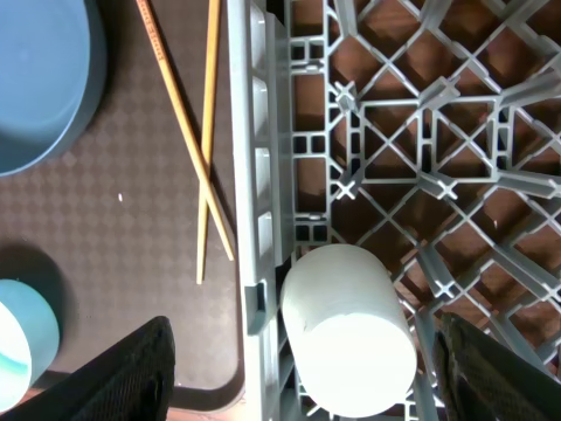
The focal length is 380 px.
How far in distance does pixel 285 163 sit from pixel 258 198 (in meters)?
0.059

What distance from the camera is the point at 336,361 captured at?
0.599ft

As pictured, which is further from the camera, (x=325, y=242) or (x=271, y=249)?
(x=325, y=242)

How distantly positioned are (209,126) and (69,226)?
0.166 metres

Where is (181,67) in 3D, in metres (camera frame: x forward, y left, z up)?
(0.305, 0.078, 0.114)

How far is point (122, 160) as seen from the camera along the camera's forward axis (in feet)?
1.084

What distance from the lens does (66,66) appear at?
32.7cm

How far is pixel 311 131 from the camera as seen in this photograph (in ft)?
0.909

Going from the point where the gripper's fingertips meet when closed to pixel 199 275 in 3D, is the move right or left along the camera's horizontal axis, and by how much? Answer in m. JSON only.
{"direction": "left", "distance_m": 0.073}

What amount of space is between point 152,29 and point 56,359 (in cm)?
32.2

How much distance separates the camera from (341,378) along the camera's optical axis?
0.184 m

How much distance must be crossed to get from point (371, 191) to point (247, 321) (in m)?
0.130

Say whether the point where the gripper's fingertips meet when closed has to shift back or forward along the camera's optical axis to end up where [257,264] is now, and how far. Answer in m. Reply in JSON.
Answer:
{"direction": "forward", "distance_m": 0.124}

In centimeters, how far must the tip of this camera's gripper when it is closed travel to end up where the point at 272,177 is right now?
16.0

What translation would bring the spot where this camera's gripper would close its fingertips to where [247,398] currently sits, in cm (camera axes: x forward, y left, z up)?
(13.3, 2.4, -7.8)

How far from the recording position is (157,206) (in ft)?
1.080

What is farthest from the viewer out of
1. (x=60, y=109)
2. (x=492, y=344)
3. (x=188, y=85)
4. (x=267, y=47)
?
(x=60, y=109)

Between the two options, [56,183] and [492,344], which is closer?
[492,344]

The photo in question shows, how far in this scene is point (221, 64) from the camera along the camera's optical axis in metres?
0.296

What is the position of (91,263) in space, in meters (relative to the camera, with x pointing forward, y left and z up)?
(0.354, 0.172, -0.049)

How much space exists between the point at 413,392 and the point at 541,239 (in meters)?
0.150

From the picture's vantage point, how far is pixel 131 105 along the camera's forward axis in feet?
1.052

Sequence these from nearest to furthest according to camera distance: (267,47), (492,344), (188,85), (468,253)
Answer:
(492,344), (267,47), (468,253), (188,85)

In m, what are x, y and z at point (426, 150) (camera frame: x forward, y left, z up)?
(0.263, -0.103, 0.043)

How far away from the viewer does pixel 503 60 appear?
9.78 inches

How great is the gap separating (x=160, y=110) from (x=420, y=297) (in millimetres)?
257

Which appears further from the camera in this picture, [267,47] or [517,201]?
[517,201]
